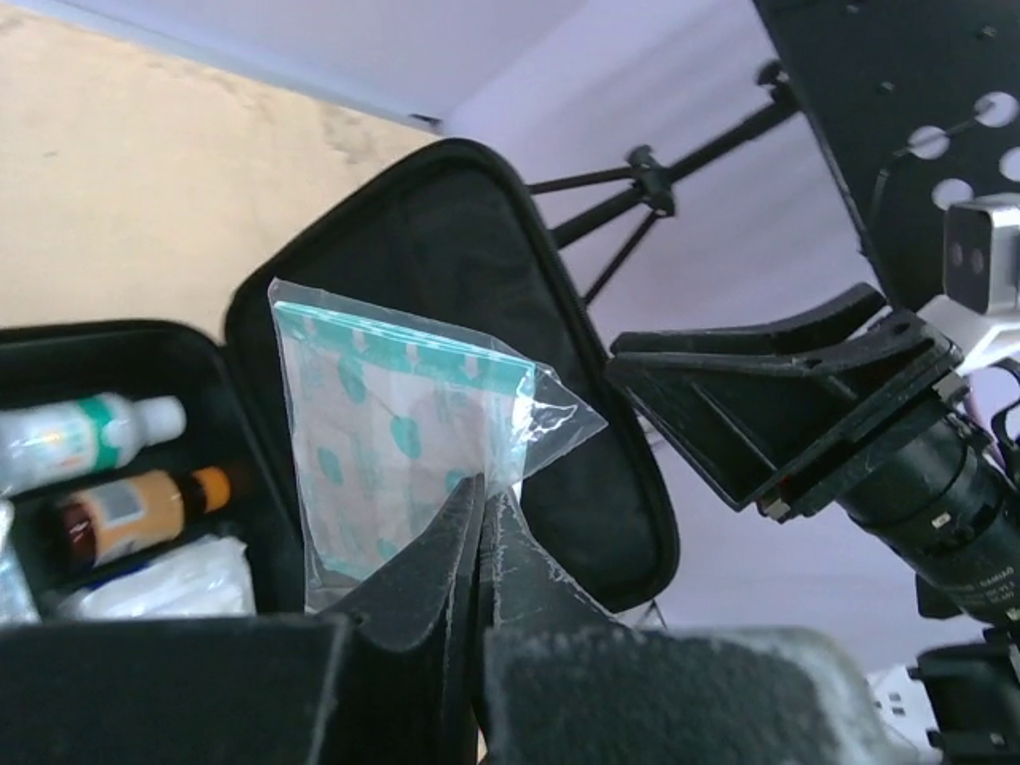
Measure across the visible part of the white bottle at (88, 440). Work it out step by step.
Actual span ≈ 4.1 cm
Endpoints: (78, 401), (96, 470)
Span in pixels = √((96 − 78)² + (470 − 401)²) = 71 px
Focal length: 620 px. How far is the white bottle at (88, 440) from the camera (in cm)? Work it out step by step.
Depth = focal length × actual span ÷ span in pixels = 620 × 4.1 ÷ 71 = 35.8 cm
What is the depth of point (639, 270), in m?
0.816
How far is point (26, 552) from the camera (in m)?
0.338
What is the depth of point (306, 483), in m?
0.164
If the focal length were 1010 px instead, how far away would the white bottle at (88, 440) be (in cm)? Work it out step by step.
Depth = focal length × actual span ÷ span in pixels = 1010 × 4.1 ÷ 71 = 58.3 cm
